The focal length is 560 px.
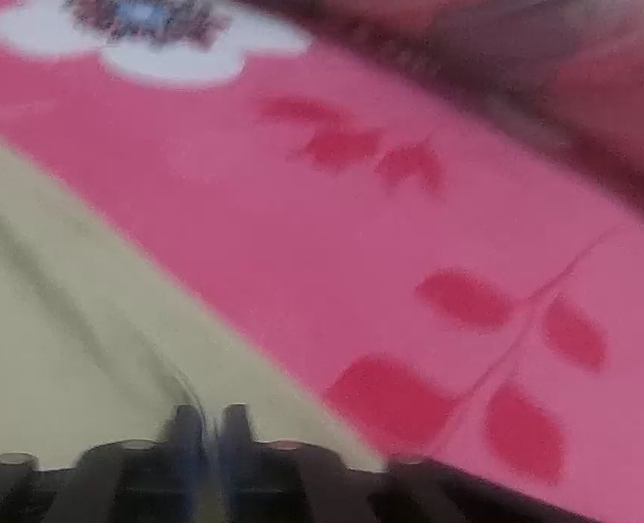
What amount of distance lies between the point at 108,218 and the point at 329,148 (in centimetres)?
15.4

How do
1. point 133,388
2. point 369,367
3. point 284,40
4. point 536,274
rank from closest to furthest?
1. point 133,388
2. point 369,367
3. point 536,274
4. point 284,40

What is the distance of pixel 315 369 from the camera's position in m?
0.218

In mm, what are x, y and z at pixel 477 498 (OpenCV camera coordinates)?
(26, 36, 82)

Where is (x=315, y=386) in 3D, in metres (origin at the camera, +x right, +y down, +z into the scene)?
(-0.002, 0.047, 0.212)

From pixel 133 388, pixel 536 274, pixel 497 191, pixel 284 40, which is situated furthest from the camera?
pixel 284 40

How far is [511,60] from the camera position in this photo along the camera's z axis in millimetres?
444

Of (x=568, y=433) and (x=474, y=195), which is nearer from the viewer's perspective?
(x=568, y=433)

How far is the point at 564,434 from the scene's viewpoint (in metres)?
0.239

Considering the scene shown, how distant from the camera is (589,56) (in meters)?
0.395

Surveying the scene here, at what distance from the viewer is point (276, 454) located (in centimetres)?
10.1

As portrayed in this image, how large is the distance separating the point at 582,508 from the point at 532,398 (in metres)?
0.058

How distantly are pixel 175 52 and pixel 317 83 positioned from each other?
0.348 ft

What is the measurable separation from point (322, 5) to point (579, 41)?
230 millimetres

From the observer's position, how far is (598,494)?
22.0cm

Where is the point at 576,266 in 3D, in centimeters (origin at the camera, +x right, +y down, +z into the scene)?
(16.6, 0.2, 34.4)

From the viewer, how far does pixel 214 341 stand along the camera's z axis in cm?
17.4

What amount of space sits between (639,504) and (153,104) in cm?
33.9

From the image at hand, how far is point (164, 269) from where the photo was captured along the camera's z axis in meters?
0.228

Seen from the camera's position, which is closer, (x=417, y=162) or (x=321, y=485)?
(x=321, y=485)

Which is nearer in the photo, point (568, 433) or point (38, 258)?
point (38, 258)

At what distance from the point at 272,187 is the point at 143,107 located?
95mm

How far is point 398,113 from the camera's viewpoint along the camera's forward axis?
0.416m
